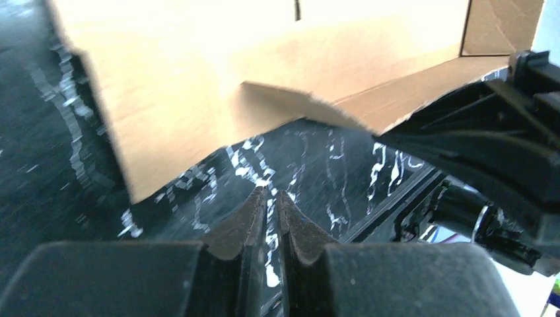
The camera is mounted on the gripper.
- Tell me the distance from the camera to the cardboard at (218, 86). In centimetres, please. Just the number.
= 15.1
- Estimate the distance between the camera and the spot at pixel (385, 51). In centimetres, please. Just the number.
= 23.4
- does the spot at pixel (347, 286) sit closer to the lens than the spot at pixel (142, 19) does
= Yes
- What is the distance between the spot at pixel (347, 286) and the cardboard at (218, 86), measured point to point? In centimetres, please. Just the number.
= 13.6
